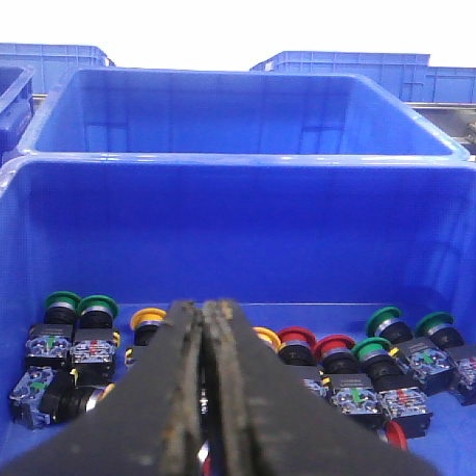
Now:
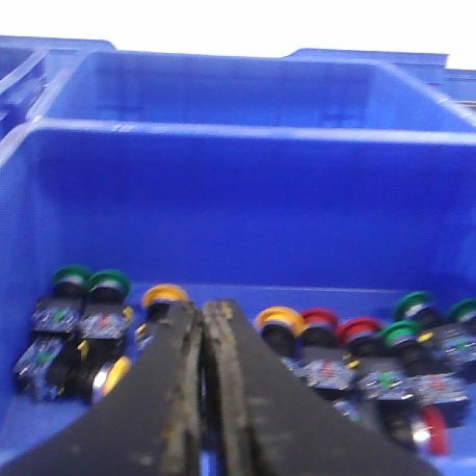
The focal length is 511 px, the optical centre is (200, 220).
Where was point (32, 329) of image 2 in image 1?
[27, 356]
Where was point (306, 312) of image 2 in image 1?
[282, 331]
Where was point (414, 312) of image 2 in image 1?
[384, 327]
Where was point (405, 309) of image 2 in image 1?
[377, 324]
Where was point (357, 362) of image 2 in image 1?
[329, 379]
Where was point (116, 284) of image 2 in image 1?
[105, 308]
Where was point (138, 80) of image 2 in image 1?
[124, 97]
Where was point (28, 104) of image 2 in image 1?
[17, 128]
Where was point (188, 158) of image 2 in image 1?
[171, 187]
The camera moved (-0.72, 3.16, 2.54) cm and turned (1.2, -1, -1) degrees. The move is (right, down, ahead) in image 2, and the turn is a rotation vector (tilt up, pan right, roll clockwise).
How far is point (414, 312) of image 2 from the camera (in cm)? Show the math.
Same point in image 1: (384, 327)
Lens distortion: small
Without the rotation = (384, 327) rotated by (-1.2, 1, 1) degrees = (393, 342)
Parallax in y = 342 - 312 = 30 px
Pixels from centre = 342 - 220 = 122 px
Depth = (focal length * move down - pixels from centre * move ahead) / parallax = (511 * 3.16 - 122 * 2.54) / 30 = (1614.76 - 309.88) / 30 = 1304.88 / 30 = 43.5 cm
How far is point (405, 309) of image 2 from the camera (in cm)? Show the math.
Same point in image 1: (377, 324)
Lens distortion: small
Without the rotation = (377, 324) rotated by (-1.2, 1, 1) degrees = (386, 339)
Parallax in y = 339 - 309 = 30 px
Pixels from centre = 339 - 220 = 119 px
Depth = (focal length * move down - pixels from centre * move ahead) / parallax = (511 * 3.16 - 119 * 2.54) / 30 = (1614.76 - 302.26) / 30 = 1312.5 / 30 = 43.8 cm
